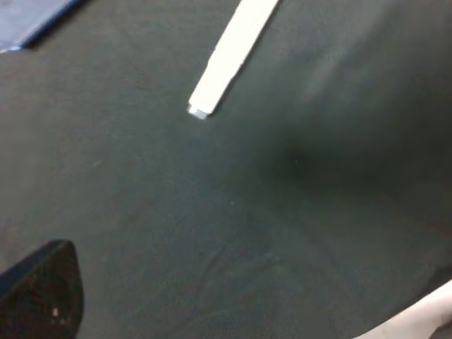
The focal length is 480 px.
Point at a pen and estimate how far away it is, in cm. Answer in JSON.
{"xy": [245, 31], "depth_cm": 25.6}
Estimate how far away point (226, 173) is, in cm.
27.6
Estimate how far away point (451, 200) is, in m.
0.299
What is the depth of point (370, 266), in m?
0.302
